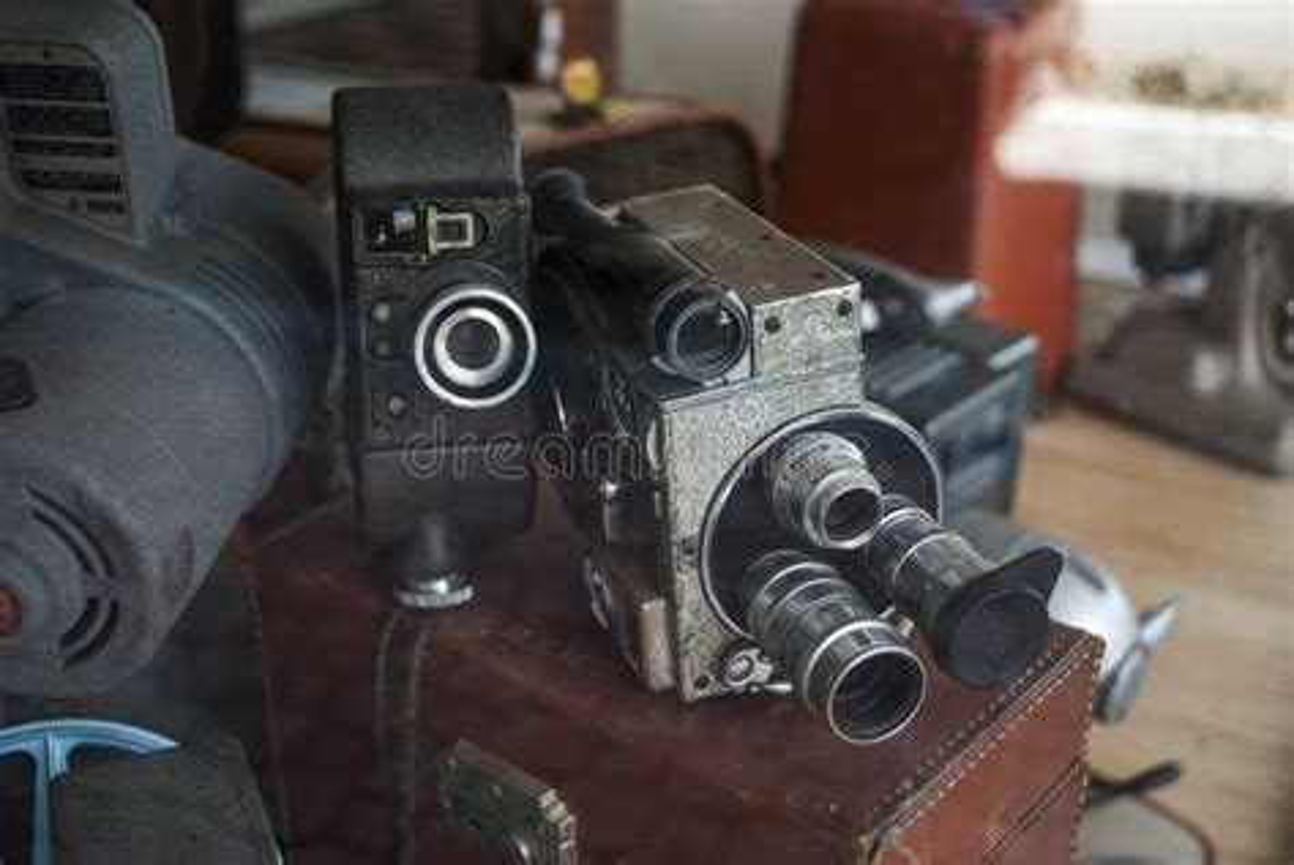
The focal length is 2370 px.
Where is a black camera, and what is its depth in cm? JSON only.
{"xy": [438, 326], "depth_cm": 74.5}
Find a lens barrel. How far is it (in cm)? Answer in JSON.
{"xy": [965, 596], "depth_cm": 67.0}
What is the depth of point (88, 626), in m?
0.681
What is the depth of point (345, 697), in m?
0.817
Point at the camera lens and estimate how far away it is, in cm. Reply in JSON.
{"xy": [834, 648], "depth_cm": 67.2}
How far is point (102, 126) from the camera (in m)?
0.753
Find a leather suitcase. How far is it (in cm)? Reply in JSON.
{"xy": [634, 732], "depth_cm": 72.4}
